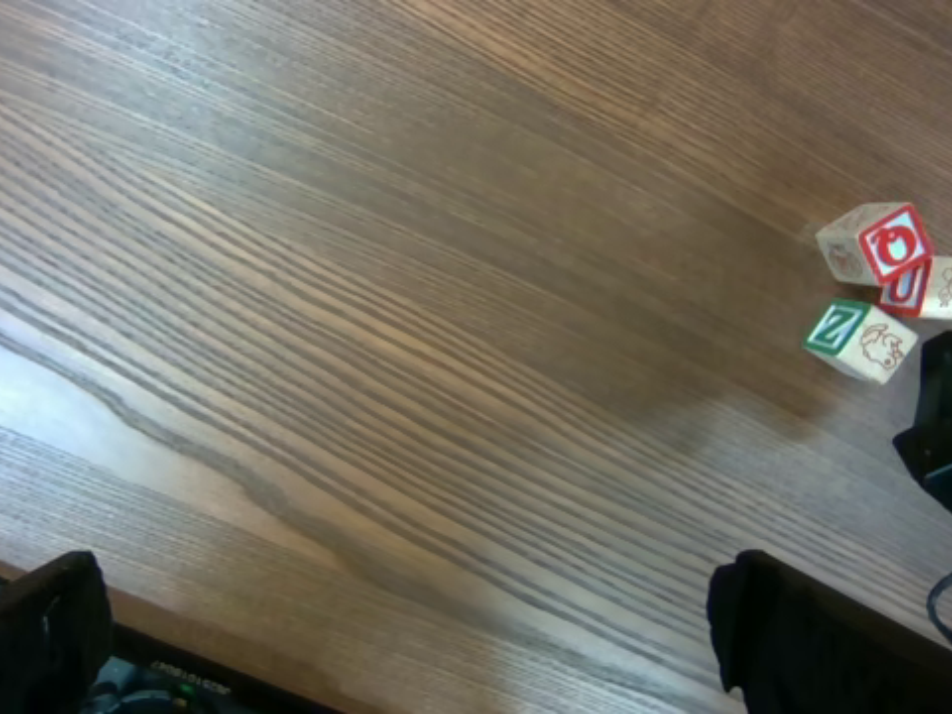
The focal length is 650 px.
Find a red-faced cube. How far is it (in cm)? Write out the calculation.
Position in the image: (875, 244)
Edges: (857, 207), (893, 280)
Size in pixels = √((893 - 857)² + (280 - 207)²) = 81 px
Actual size ≈ 4.0 cm
Distance from the camera = focal length × actual size / size in pixels = 650 × 4.0 / 81 = 32.1 cm
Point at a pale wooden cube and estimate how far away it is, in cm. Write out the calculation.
Position in the image: (861, 340)
Edges: (841, 370), (880, 312)
Size in pixels = √((880 - 841)² + (370 - 312)²) = 70 px
Actual size ≈ 3.2 cm
Distance from the camera = focal length × actual size / size in pixels = 650 × 3.2 / 70 = 29.7 cm
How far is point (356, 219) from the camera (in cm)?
31.8
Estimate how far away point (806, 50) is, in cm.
31.0
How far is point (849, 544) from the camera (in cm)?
36.6
